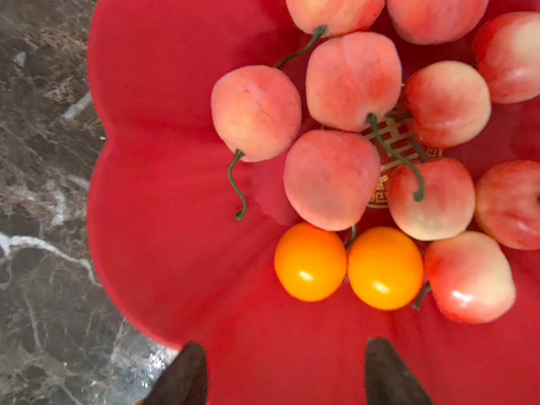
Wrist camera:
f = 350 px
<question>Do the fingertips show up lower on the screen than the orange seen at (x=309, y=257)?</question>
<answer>yes</answer>
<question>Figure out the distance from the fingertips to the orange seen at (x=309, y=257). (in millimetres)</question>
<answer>60</answer>
